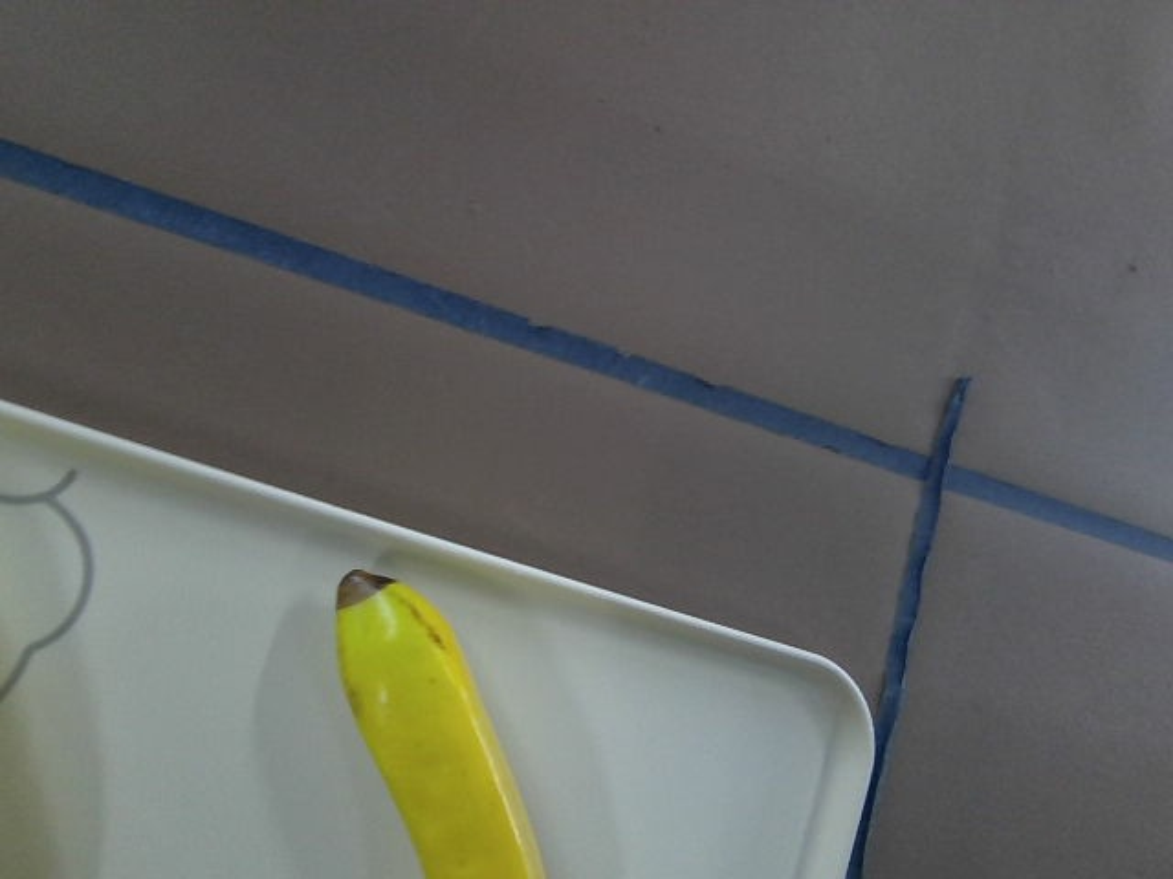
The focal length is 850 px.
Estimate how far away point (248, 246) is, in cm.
24.6
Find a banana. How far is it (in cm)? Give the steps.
Location: (413, 696)
Edge pixels: (373, 754), (484, 710)
Apparent span = sqrt((484 - 373)^2 + (754 - 710)^2) = 119 px
Actual span ≈ 3.0 cm
Distance from the camera = focal length * actual span / apparent span = 850 * 3.0 / 119 = 21.4 cm
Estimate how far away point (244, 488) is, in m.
0.236
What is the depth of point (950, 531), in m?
0.324
